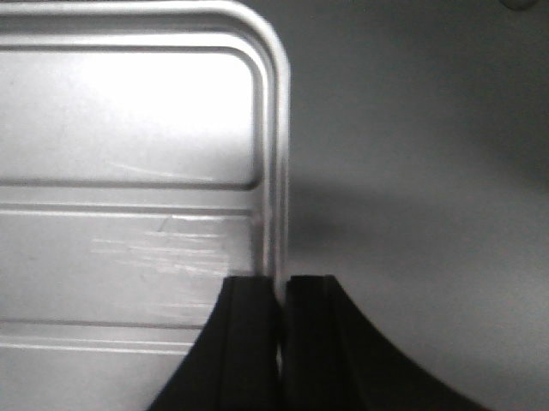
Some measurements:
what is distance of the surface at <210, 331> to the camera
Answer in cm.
Close to 9 centimetres.
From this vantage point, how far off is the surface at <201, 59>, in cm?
The depth is 11 centimetres.
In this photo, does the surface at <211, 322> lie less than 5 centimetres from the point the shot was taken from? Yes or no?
No
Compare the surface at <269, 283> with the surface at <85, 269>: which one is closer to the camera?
The surface at <269, 283> is the nearer one.
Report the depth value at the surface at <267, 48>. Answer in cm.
Approximately 11 centimetres.
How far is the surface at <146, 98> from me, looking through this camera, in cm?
I'd estimate 12 centimetres.
